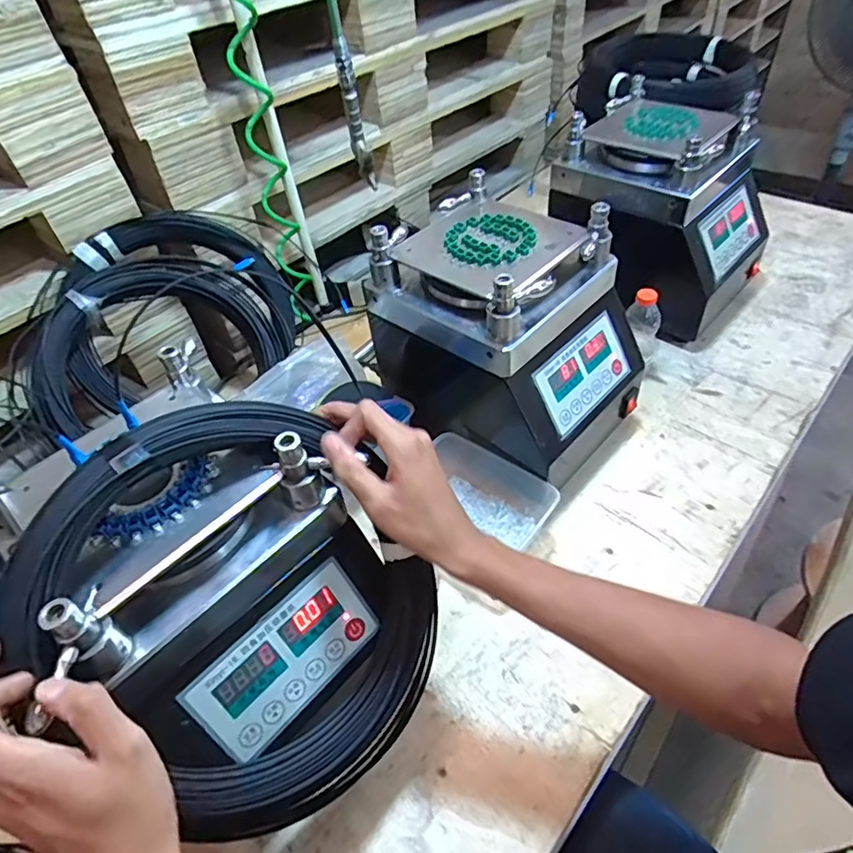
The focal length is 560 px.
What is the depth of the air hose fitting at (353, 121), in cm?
76.6
